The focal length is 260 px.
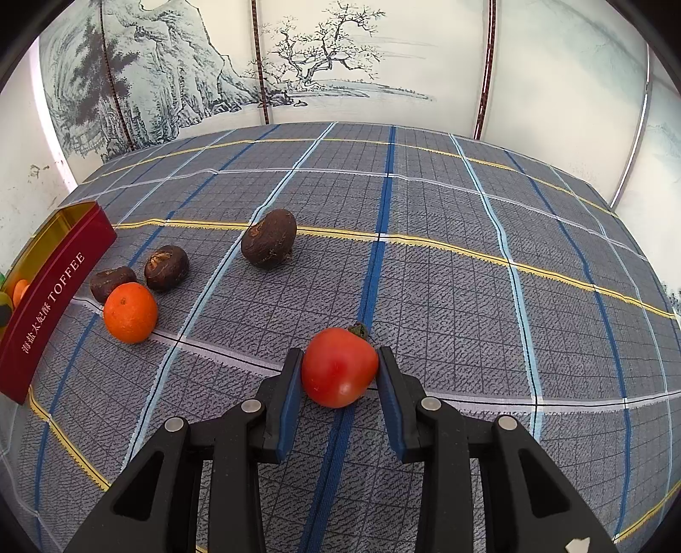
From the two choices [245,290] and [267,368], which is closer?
[267,368]

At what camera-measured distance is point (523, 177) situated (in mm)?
278

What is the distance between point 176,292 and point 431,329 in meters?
0.167

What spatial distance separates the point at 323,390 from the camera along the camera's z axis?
0.097 m

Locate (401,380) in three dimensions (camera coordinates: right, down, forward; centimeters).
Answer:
(2.3, 3.4, 9.1)

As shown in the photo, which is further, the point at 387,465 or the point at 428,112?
the point at 428,112

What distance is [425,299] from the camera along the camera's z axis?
0.150 metres

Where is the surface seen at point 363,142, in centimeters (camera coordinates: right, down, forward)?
(3.4, -20.4, 32.3)

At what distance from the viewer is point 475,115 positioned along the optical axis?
40.7 cm

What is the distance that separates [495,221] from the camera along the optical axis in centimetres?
20.2

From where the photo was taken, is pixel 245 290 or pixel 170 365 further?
pixel 245 290

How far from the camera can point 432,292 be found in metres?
0.153

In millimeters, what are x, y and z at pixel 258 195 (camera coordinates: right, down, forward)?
(-78, -89, 232)

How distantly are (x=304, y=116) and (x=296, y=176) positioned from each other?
1.231 ft

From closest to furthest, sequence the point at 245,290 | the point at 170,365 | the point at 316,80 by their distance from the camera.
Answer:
1. the point at 170,365
2. the point at 245,290
3. the point at 316,80

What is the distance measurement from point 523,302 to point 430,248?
78 mm

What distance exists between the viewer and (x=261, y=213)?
210mm

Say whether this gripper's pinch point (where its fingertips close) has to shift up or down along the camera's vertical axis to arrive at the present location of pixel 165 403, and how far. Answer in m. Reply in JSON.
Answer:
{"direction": "down", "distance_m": 0.026}

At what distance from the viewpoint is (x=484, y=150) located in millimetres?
331

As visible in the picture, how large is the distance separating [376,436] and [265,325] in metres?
0.083

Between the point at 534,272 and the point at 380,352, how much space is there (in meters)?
0.149

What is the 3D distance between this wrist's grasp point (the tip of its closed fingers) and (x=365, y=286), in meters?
0.049

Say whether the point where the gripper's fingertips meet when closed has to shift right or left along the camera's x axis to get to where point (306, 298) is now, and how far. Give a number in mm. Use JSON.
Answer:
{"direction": "left", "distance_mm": 20}

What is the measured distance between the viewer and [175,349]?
13.1 cm

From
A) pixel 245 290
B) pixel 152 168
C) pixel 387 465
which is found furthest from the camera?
pixel 152 168

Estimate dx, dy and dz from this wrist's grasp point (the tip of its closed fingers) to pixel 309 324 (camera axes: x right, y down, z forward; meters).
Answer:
(-0.017, -0.017, 0.012)

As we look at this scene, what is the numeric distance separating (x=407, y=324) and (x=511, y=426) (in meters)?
0.084
